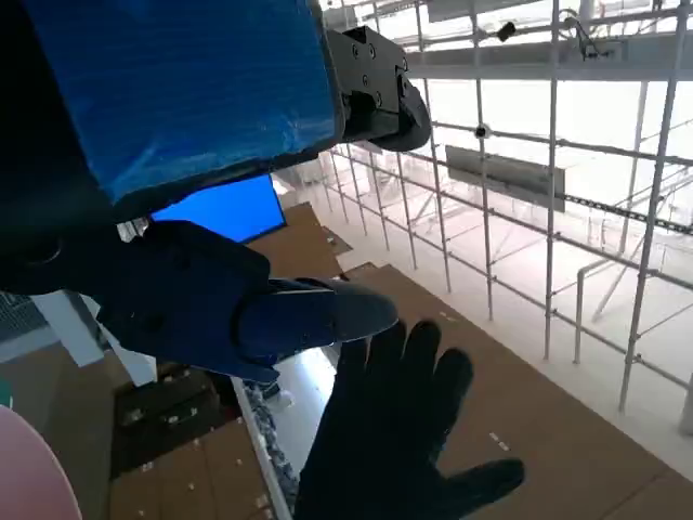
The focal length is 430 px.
**Question:** From this vantage point, how far off is point <62, 323>, in centimetres?
**Answer:** ~96.3 centimetres

**Question:** Depth to point <216, 289>, please. (in centimetres)
**Answer:** ~8.9 centimetres

**Question:** Measure how far point <62, 323> and point <216, 289> are from each other. (in centimetres)
**Answer:** ~108.0 centimetres

